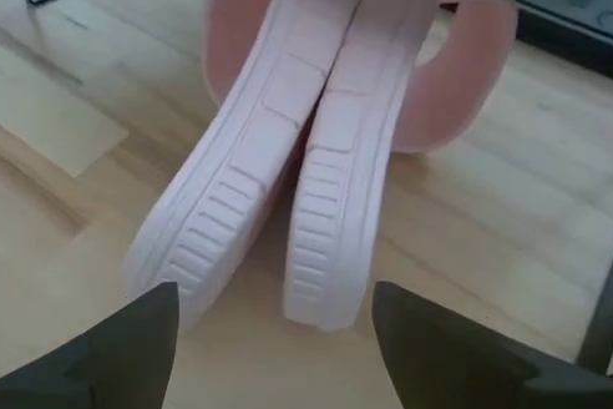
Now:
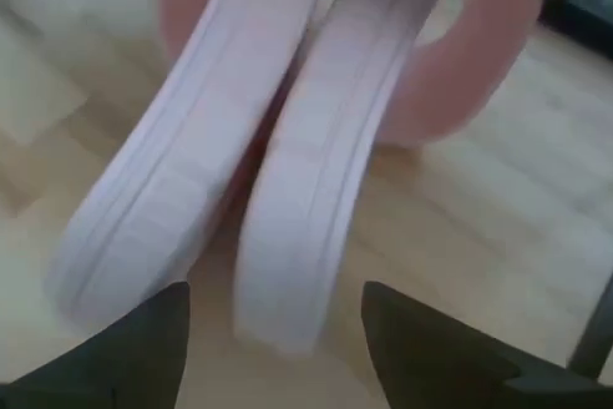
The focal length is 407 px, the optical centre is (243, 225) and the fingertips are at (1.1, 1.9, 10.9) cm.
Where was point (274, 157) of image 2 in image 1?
[312, 161]
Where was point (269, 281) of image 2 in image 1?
[313, 269]
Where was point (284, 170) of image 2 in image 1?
[321, 171]
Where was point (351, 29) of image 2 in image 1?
[364, 55]
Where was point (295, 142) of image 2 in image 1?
[328, 148]
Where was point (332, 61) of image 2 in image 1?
[351, 80]
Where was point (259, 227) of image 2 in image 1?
[303, 222]
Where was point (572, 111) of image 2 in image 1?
[561, 115]
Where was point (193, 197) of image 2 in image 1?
[246, 198]
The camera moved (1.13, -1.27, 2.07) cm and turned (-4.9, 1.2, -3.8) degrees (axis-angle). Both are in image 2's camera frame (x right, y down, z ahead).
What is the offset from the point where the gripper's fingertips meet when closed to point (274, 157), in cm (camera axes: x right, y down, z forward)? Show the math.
Same point in image 1: (312, 161)
Lens distortion: small
Corrected for the turn = (312, 161) rotated by (4.9, -1.2, 3.8) degrees = (310, 130)
Shift in x = 310 - 274 = 36 px
Pixels from centre = 310 - 243 = 67 px
Depth = (focal length * move right - pixels from centre * move ahead) / shift = (407 * 1.13 - 67 * 2.07) / 36 = (459.91 - 138.69) / 36 = 321.22 / 36 = 8.9 cm
Right of the camera = (x - centre x) * depth / focal length = (274 - 243) * 8.9 / 407 = 0.7 cm
Down from the camera = (y - centre y) * depth / focal length = (157 - 225) * 8.9 / 407 = -1.5 cm
Offset = (right, down, depth) - fingertips = (0.7, -1.5, 8.9) - (1.1, 1.9, 10.9) = (-0.4, -3.4, -2.0) cm
Between the fingers? no
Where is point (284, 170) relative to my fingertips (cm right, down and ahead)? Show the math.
Same point in image 1: (321, 171)
Lens distortion: small
Corrected for the turn = (321, 171) rotated by (4.9, -1.2, 3.8) degrees = (318, 140)
Shift in x = 318 - 284 = 34 px
Pixels from centre = 318 - 243 = 75 px
Depth = (focal length * move right - pixels from centre * move ahead) / shift = (407 * 1.13 - 75 * 2.07) / 34 = (459.91 - 155.25) / 34 = 304.66 / 34 = 9.0 cm
Right of the camera = (x - centre x) * depth / focal length = (284 - 243) * 9.0 / 407 = 0.9 cm
Down from the camera = (y - centre y) * depth / focal length = (170 - 225) * 9.0 / 407 = -1.2 cm
Offset = (right, down, depth) - fingertips = (0.9, -1.2, 9.0) - (1.1, 1.9, 10.9) = (-0.2, -3.1, -1.9) cm
Between the fingers? no
